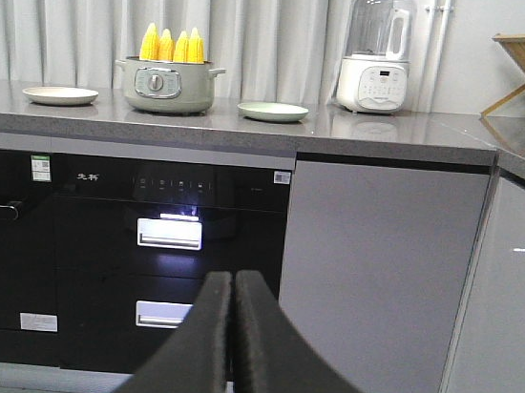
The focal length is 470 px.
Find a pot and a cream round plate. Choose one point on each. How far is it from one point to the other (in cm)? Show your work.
Pot: at (156, 86), depth ≈ 117.9 cm
Cream round plate: at (48, 95), depth ≈ 122.8 cm
Gap in the image plane ≈ 28.6 cm
Depth gap = 122.8 - 117.9 = 4.9 cm
Distance = √(gap in the image plane² + depth gap²) = √(28.6² + 4.9²) = 29.0 cm
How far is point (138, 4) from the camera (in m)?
1.640
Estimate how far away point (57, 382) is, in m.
1.371
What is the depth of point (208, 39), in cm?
164.4
